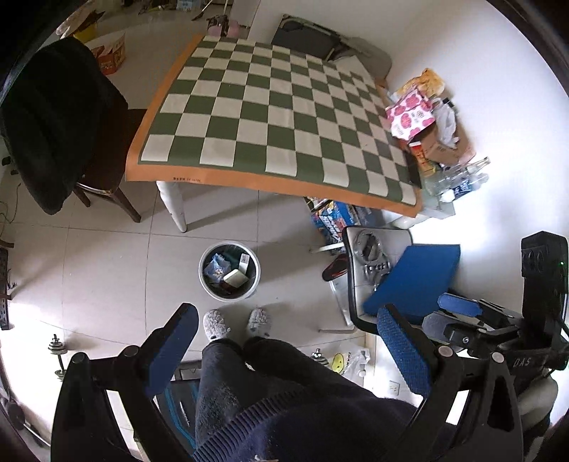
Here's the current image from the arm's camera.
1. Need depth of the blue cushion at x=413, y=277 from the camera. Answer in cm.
75.4 centimetres
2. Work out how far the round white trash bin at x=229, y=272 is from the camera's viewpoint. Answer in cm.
84.6 centimetres
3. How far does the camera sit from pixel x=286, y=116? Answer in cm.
52.2 centimetres
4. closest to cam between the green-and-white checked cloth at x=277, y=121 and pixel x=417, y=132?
The green-and-white checked cloth at x=277, y=121
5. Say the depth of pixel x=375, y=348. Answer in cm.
116.3 centimetres
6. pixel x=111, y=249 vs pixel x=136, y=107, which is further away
Pixel x=136, y=107
